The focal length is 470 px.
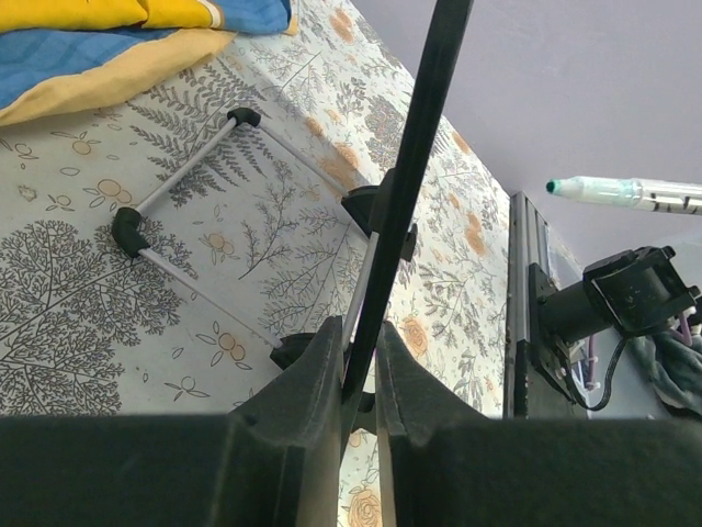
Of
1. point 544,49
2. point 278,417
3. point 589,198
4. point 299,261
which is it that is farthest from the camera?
point 544,49

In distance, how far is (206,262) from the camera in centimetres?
25.7

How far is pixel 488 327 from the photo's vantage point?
46.2 centimetres

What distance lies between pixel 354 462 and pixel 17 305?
0.177 m

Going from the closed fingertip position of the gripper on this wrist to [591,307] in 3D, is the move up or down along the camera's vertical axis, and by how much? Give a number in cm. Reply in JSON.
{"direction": "down", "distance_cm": 3.0}

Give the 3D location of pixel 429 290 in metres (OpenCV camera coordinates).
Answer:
(0.070, 0.024, 0.416)

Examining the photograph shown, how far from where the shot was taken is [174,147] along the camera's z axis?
0.283 m

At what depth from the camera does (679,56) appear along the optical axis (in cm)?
64.3

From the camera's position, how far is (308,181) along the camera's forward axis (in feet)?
1.198

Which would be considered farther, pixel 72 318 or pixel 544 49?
pixel 544 49

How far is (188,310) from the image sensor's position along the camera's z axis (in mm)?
234

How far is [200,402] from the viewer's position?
0.215 meters

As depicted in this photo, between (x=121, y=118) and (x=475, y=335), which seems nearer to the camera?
(x=121, y=118)

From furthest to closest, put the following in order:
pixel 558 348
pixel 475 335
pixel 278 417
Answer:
pixel 558 348, pixel 475 335, pixel 278 417

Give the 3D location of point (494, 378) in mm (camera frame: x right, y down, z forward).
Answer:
(129, 103, 418)

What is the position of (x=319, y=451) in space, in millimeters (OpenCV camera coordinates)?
(-4, 27, 67)

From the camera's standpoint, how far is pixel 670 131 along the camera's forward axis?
2.281 feet

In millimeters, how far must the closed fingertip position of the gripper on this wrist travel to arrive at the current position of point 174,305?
120

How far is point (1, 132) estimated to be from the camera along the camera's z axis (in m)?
0.213

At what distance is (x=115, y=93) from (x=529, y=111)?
0.658 meters

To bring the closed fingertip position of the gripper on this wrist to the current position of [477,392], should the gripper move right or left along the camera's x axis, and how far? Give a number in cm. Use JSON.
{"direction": "right", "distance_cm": 10.2}

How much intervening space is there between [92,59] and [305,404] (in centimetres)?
23.3

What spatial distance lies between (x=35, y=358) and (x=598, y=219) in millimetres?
841

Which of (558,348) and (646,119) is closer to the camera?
(558,348)

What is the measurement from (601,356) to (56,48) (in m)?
0.706

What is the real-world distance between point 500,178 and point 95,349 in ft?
2.407

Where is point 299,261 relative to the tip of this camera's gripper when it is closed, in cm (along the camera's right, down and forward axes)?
(-3.7, -2.1, 16.2)
